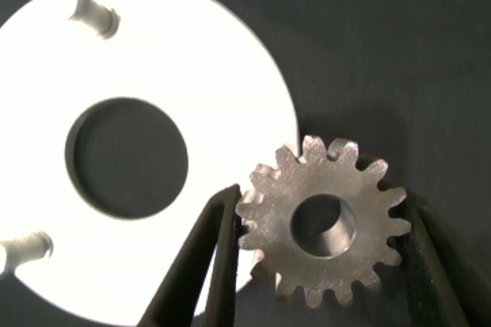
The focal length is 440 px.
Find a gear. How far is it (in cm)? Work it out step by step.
Location: (313, 255)
Opposite edges: (275, 157), (378, 286)
Apparent size = √((378 - 275)² + (286 - 157)²) = 165 px
True size ≈ 4.0 cm
Depth = focal length · true size / apparent size = 440 · 4.0 / 165 = 10.7 cm
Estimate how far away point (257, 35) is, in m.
0.17
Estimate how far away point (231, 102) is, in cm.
17.0
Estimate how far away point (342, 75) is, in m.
0.17
